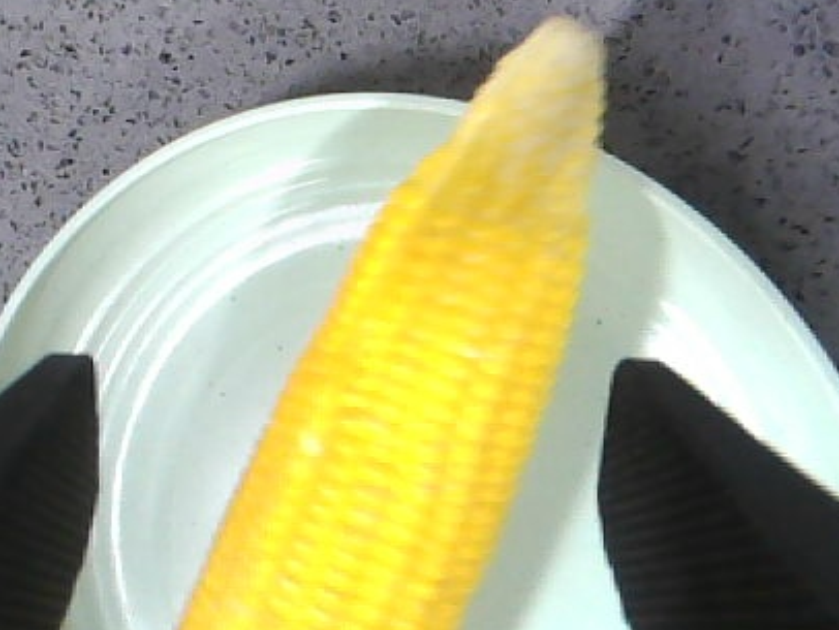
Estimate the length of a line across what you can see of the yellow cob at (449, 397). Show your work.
True span ≈ 3.6 cm
Opposite edges: (313, 341), (534, 433)
Span in the image = √((534 − 313)² + (433 − 341)²) = 239 px
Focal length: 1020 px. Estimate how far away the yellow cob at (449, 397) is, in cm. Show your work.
Depth = focal length × true span / span in the image = 1020 × 3.6 / 239 = 15.4 cm
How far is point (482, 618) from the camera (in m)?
0.216
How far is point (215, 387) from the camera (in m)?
0.232
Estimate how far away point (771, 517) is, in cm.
8.3
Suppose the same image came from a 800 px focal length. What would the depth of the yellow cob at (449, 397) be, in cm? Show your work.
Depth = focal length × true span / span in the image = 800 × 3.6 / 239 = 12.1 cm
